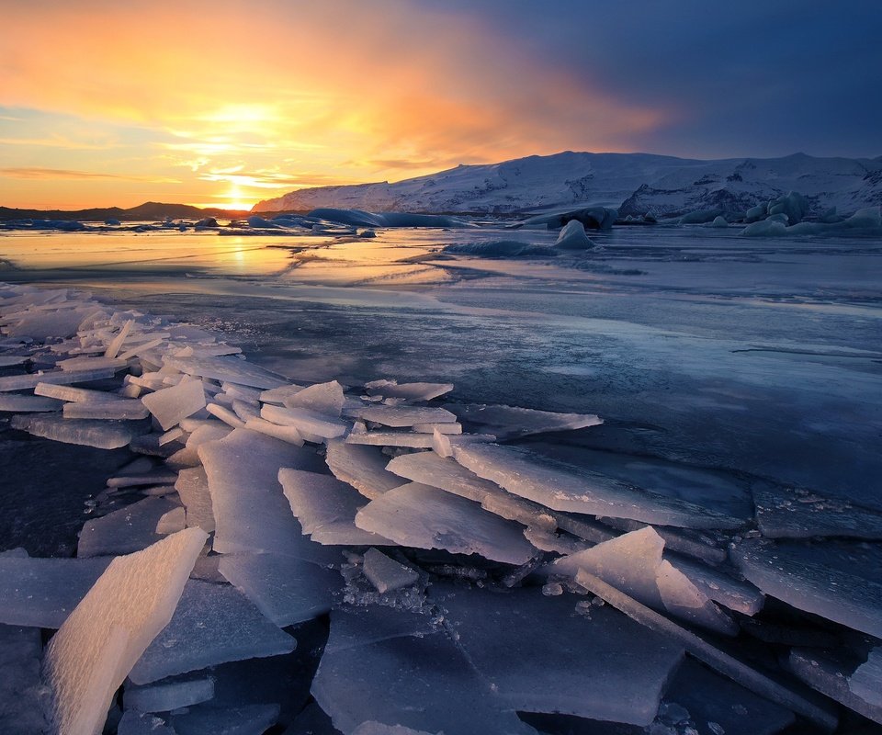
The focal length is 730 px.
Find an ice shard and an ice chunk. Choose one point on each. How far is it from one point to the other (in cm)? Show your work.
Ice shard: pixel (444, 525), depth ≈ 198.3 cm
Ice chunk: pixel (580, 487), depth ≈ 212.9 cm
Gap in the image plane ≈ 40.6 cm
Depth gap = 212.9 - 198.3 = 14.6 cm
Total distance = √(gap in the image plane² + depth gap²) = √(40.6² + 14.6²) = 43.1 cm
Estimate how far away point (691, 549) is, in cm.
197.9
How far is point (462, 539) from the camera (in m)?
1.925
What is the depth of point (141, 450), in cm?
273.3
